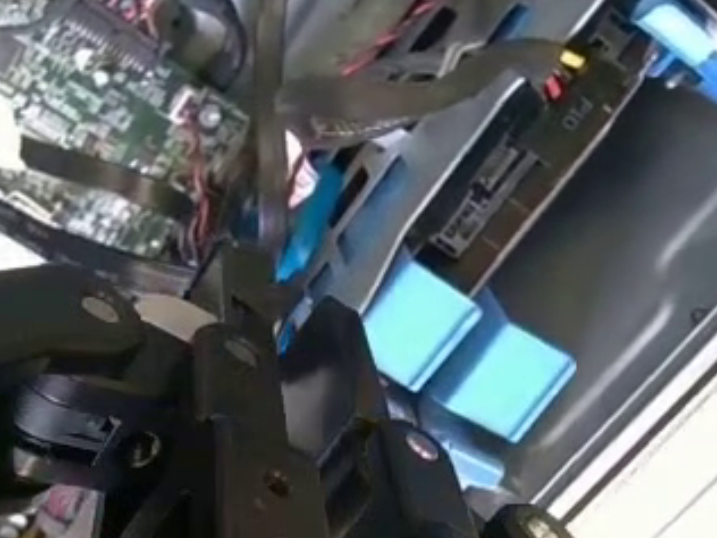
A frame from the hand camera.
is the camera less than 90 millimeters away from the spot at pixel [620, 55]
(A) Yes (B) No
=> B
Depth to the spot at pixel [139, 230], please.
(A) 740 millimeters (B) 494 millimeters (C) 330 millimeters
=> C
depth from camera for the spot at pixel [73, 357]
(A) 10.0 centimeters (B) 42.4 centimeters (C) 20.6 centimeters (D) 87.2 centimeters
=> A
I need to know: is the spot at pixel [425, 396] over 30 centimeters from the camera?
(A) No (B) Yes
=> A
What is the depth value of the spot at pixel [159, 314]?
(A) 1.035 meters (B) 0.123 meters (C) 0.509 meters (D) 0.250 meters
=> B
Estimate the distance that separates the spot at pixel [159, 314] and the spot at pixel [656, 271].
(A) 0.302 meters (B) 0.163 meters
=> B
